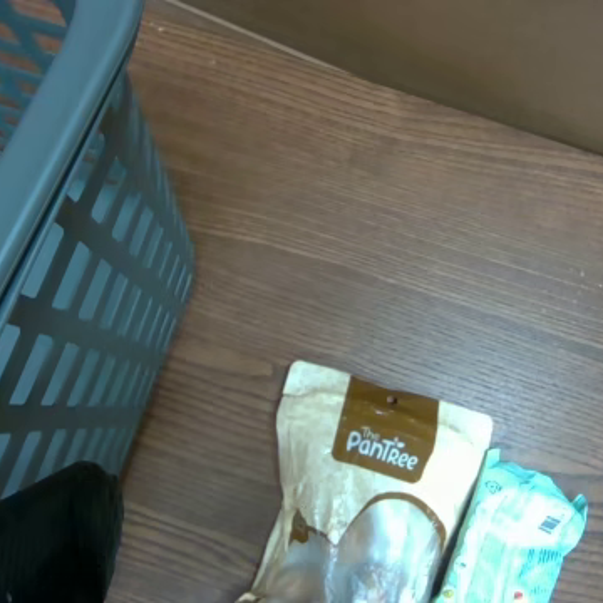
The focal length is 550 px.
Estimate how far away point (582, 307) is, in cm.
43.1
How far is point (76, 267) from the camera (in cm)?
21.5
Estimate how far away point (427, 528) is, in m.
0.371
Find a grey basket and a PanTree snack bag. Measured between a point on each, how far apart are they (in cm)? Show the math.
Grey basket: pixel (17, 253), depth ≈ 14.9 cm
PanTree snack bag: pixel (382, 446), depth ≈ 36.8 cm
Gap in the image plane ≈ 15.1 cm
Depth gap = 36.8 - 14.9 = 21.9 cm
Straight-line distance = sqrt(gap in the image plane^2 + depth gap^2) = sqrt(15.1^2 + 21.9^2) = 26.6 cm
